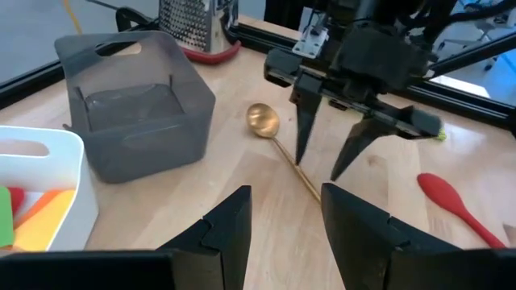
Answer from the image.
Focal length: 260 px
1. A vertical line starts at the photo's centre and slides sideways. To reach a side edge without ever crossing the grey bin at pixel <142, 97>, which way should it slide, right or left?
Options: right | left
right
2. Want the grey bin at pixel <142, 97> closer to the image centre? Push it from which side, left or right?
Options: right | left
left
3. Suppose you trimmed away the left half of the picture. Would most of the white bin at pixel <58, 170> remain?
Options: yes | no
no
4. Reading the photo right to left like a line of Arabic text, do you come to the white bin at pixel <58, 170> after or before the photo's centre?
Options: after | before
after
